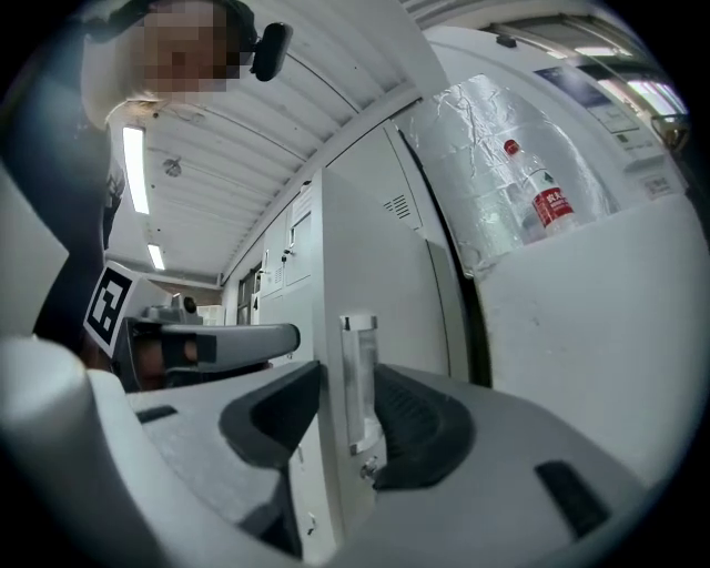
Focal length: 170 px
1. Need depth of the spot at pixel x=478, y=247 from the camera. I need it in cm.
around 30.4 centimetres
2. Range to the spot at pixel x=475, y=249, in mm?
around 309 millimetres
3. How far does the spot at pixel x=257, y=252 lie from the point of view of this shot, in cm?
around 271.3 centimetres
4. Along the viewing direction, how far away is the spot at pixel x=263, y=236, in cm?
around 235.4 centimetres
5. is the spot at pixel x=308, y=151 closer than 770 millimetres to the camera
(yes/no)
no
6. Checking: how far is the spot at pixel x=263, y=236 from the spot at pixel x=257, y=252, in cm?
around 49.4 centimetres
